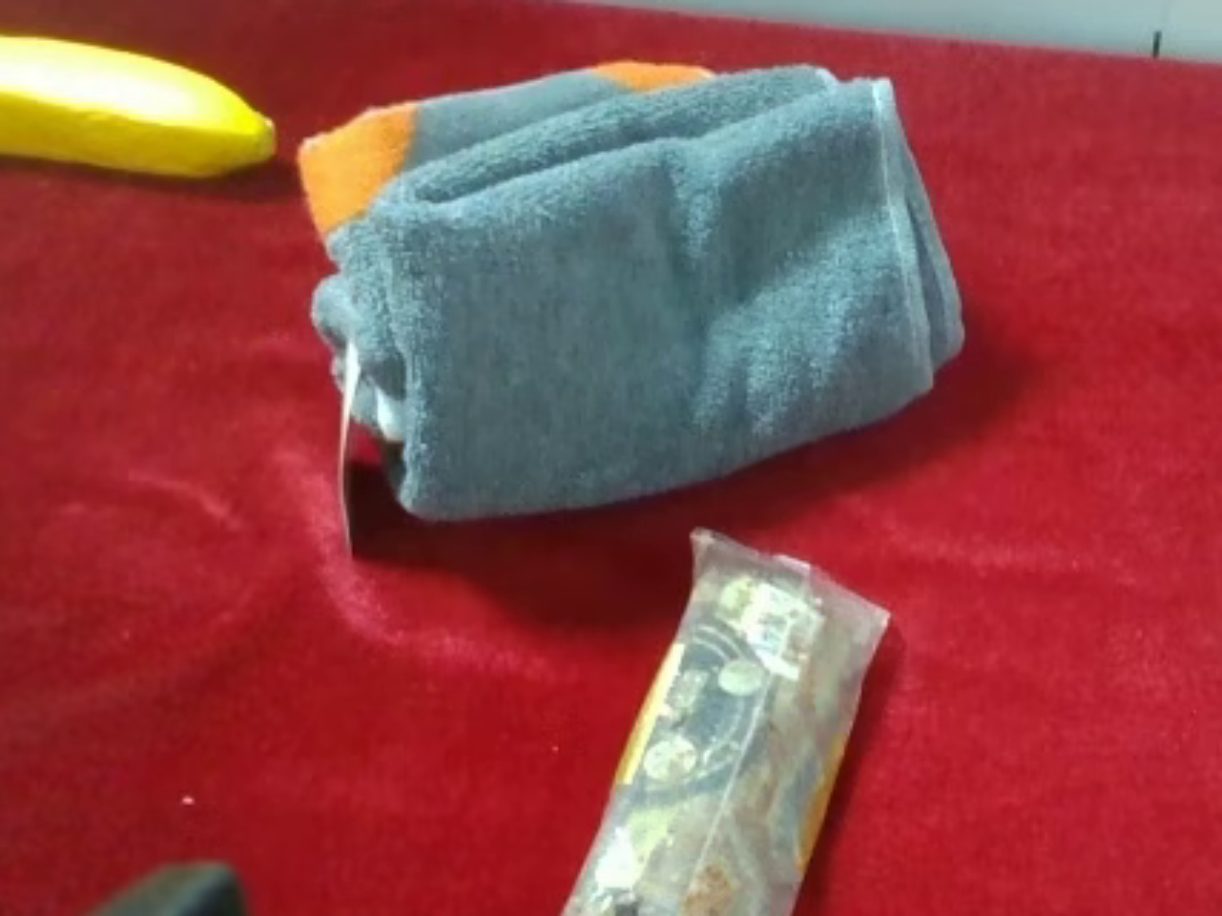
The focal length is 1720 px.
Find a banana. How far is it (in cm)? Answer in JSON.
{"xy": [44, 98], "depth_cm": 58.3}
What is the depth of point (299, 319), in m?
0.557
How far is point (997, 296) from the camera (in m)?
0.569
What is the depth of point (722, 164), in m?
0.472
